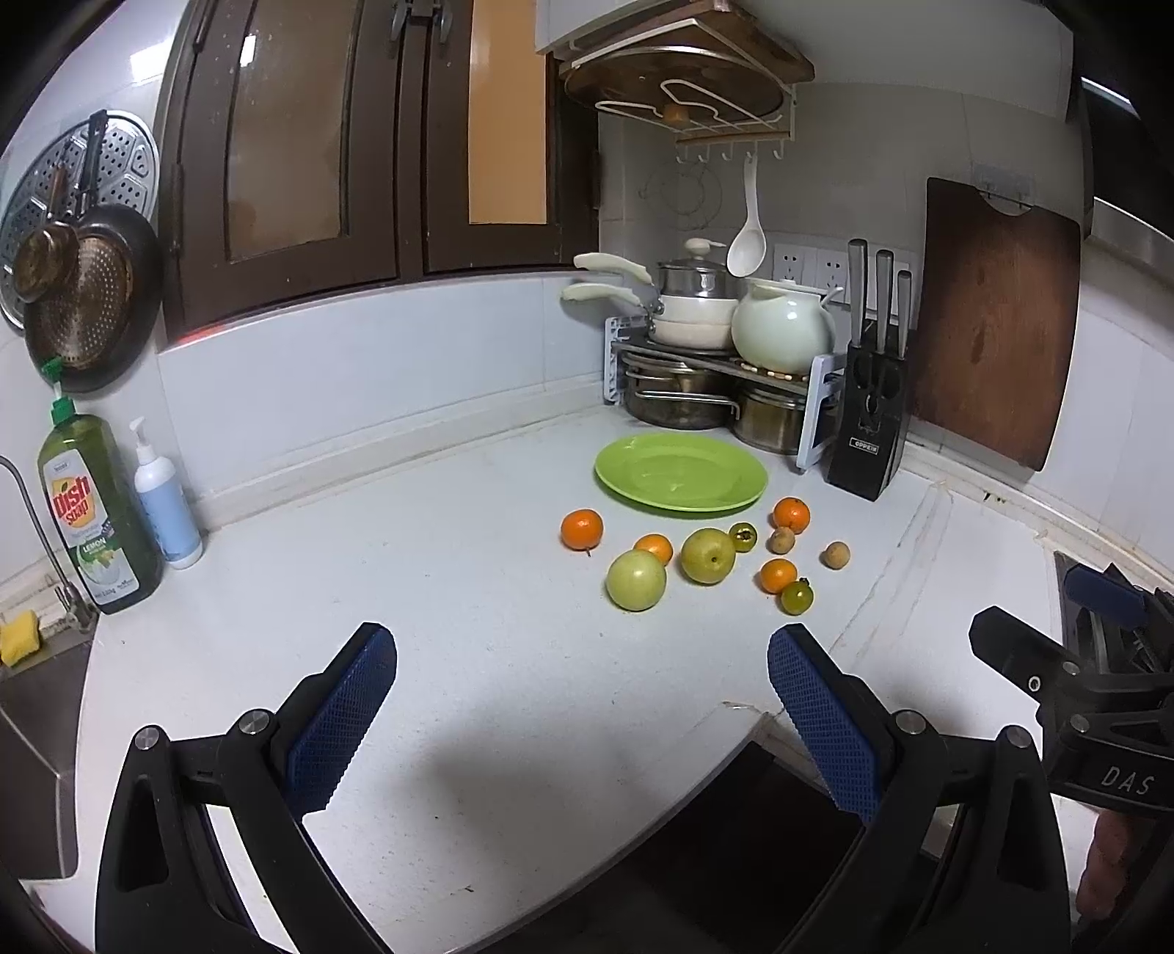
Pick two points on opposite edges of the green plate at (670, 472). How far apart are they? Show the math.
Actual size ≈ 21.9 cm
Edges: (595, 463), (766, 481)
Size in the image = √((766 − 595)² + (481 − 463)²) = 172 px
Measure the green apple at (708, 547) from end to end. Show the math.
Actual size ≈ 4.9 cm
Edges: (708, 528), (708, 584)
Size in the image = 584 − 528 = 56 px
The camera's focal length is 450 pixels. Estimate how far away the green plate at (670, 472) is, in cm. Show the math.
Distance = focal length × actual size / size in the image = 450 × 21.9 / 172 = 57.3 cm
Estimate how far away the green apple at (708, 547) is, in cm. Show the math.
Distance = focal length × actual size / size in the image = 450 × 4.9 / 56 = 39.4 cm
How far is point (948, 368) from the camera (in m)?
0.489
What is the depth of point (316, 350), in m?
0.498
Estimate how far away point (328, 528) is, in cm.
46.9
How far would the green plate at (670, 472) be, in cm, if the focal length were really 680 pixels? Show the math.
Distance = focal length × actual size / size in the image = 680 × 21.9 / 172 = 86.6 cm
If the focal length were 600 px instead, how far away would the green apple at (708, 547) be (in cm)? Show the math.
Distance = focal length × actual size / size in the image = 600 × 4.9 / 56 = 52.5 cm
